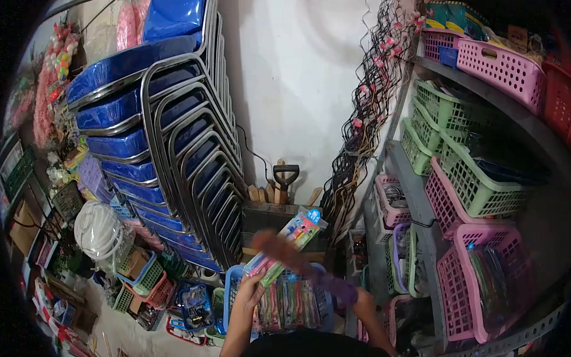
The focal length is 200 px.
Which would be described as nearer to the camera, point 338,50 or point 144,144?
point 144,144

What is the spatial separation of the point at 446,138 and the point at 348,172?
0.592 m

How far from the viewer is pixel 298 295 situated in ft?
2.433

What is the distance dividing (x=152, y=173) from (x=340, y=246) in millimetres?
1538

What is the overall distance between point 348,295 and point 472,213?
1.352 feet

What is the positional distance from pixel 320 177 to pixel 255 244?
0.778 m

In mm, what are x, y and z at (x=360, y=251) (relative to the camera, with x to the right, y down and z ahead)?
(524, 515, 1231)

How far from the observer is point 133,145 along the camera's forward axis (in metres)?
0.350

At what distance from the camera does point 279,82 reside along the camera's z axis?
2.715ft

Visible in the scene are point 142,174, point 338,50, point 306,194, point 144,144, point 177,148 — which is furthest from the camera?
point 306,194

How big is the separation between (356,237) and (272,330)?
101.7 centimetres

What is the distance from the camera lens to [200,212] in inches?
26.53

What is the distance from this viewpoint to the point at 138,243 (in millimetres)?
1002

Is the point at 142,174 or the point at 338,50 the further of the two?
the point at 338,50

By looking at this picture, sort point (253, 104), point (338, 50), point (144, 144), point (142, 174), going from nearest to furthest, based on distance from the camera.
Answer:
1. point (144, 144)
2. point (142, 174)
3. point (338, 50)
4. point (253, 104)

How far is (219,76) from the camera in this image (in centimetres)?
66.9

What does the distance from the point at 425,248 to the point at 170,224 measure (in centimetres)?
93.8

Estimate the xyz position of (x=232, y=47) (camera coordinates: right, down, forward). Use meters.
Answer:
(-0.254, -0.605, 0.730)

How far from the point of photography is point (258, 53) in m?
0.740

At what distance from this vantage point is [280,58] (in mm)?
751

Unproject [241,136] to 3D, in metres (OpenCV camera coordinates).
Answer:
(-0.236, -0.223, 1.009)

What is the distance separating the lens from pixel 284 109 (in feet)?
3.033

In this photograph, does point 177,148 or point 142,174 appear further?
point 177,148
